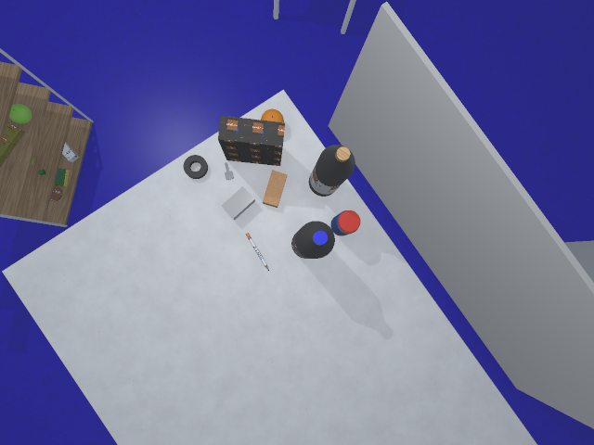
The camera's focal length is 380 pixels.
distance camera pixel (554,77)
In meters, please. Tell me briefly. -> The distance between the lens and pixel (554,77) is 2.20 m.
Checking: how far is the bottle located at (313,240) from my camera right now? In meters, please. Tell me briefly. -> The camera sees the bottle located at (313,240) at a depth of 0.83 m.
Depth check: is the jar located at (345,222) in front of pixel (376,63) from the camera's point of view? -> yes
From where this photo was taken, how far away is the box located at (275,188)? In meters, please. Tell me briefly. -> The range from the camera to the box located at (275,188) is 1.10 m.
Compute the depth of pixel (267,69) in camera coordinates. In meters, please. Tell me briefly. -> Pixel (267,69) has a depth from the camera of 2.08 m.
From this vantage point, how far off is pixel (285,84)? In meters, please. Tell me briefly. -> Measured from the camera, pixel (285,84) is 2.08 m away.
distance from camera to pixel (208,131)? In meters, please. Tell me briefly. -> The distance between the lens and pixel (208,131) is 2.02 m.
